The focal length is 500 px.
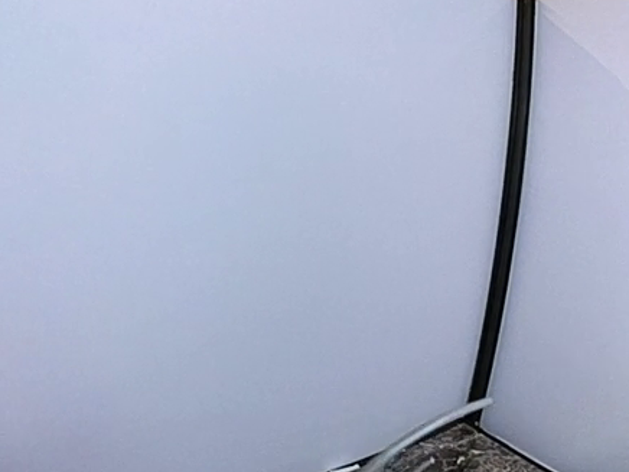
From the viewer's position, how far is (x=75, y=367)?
0.590 meters

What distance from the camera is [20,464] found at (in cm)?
56.2

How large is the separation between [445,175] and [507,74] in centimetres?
26.8

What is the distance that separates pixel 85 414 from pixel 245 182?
395mm

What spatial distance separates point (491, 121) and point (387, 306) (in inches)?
16.35

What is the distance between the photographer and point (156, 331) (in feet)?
2.113

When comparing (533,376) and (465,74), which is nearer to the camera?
(465,74)

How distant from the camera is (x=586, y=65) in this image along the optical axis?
80.6cm

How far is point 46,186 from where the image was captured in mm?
530

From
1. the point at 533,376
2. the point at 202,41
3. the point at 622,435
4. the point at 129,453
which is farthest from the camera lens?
the point at 533,376

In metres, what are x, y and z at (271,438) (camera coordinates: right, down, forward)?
(-0.074, 0.340, 0.789)

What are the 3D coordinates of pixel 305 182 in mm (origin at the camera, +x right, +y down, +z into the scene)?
(-14, -78, 721)

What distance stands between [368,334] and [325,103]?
0.402 meters

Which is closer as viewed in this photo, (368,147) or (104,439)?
(104,439)

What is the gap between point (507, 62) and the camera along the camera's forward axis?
907 mm

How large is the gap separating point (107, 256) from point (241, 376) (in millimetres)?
281

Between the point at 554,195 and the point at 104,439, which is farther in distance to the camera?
the point at 554,195

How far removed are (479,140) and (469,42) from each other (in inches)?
7.47

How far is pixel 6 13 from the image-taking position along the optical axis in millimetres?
453

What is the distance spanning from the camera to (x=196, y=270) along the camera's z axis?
0.659 m

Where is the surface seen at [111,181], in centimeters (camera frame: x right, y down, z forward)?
(-24.9, -6.8, 57.2)

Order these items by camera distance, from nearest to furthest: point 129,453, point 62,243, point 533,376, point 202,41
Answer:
point 62,243, point 202,41, point 129,453, point 533,376

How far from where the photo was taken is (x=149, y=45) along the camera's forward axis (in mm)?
558
